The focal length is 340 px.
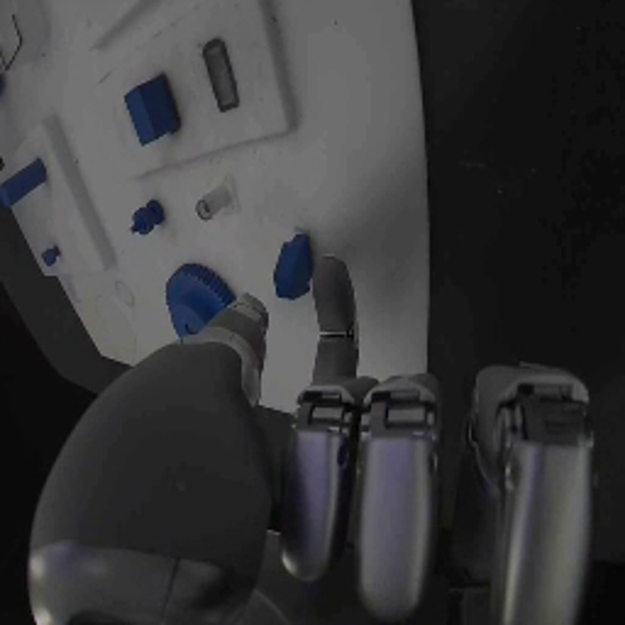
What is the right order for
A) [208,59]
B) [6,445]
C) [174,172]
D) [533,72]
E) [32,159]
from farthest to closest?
1. [6,445]
2. [32,159]
3. [174,172]
4. [208,59]
5. [533,72]

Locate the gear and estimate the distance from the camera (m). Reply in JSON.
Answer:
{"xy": [194, 291], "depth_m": 0.203}

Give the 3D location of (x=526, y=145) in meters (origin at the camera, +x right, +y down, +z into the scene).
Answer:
(0.080, -0.051, 0.106)

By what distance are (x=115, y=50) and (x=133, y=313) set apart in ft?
0.632

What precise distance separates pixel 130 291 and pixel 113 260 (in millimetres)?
29

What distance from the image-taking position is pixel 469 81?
4.10 inches

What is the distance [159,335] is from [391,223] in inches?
8.83

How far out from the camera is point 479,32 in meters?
0.094

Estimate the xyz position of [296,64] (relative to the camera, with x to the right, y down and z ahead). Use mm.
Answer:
(-5, -79, 120)

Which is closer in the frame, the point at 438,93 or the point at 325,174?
the point at 438,93

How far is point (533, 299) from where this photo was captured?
0.435ft

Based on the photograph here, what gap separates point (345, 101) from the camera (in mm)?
121

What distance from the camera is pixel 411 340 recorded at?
0.166 metres

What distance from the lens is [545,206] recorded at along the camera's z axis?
11.3 cm

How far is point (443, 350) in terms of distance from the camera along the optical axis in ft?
0.549

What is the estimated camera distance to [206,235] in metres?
0.190

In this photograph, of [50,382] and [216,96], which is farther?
[50,382]

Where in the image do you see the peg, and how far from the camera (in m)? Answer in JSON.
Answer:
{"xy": [296, 267], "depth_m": 0.149}

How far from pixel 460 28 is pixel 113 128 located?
17.7 centimetres
